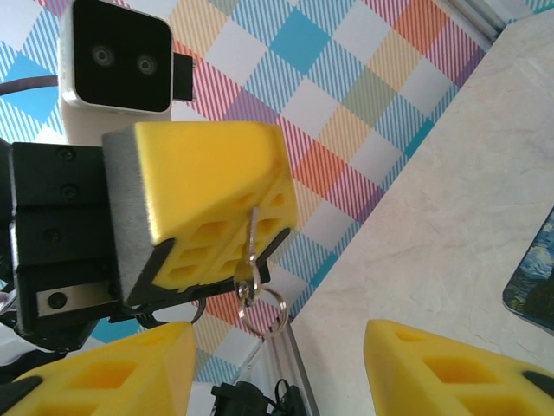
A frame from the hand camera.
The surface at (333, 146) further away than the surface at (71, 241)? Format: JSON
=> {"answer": true}
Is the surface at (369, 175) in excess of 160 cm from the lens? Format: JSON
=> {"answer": false}
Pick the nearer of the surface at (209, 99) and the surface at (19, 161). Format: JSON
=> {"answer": "surface at (19, 161)"}
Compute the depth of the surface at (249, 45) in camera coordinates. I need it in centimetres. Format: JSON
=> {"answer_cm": 63.1}
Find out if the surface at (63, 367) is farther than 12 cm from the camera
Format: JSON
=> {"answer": false}
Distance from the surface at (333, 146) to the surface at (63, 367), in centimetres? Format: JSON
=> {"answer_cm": 67.0}
